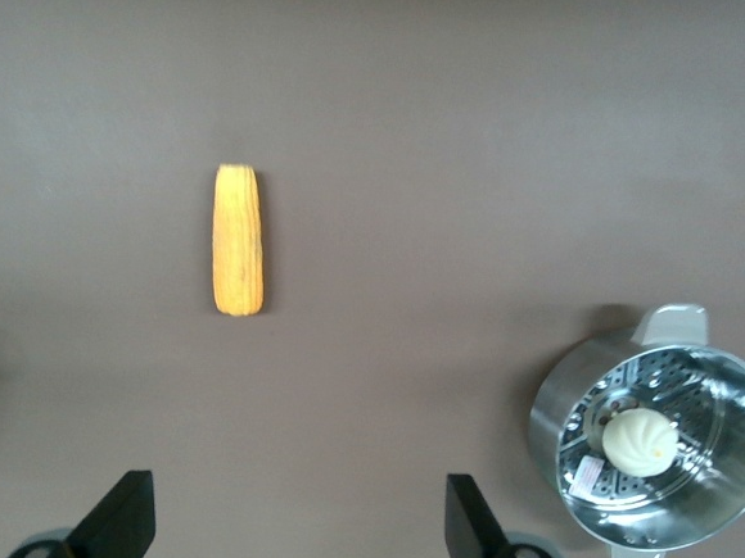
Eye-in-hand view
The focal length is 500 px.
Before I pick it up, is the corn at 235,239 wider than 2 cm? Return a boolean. true
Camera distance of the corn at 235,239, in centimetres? about 49.3 cm
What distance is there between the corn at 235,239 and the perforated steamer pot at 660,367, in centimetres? about 51.0 cm
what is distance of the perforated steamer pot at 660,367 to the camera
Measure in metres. about 0.582 m
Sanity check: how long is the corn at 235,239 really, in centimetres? about 15.0 cm
